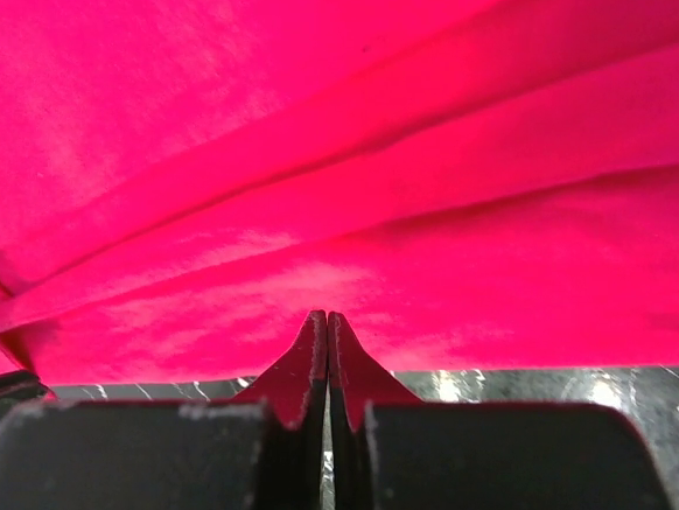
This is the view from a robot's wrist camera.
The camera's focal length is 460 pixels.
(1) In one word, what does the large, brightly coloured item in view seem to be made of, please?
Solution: Fabric
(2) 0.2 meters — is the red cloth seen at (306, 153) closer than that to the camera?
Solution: yes
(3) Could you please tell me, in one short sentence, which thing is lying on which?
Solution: The pinkish-red cloth is lying on a dark, shiny surface.
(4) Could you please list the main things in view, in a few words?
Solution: Pinkish-red cloth, dark shiny surface, gripper jaws
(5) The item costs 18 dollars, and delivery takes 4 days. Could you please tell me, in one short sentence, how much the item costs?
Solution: The item costs 18 dollars.
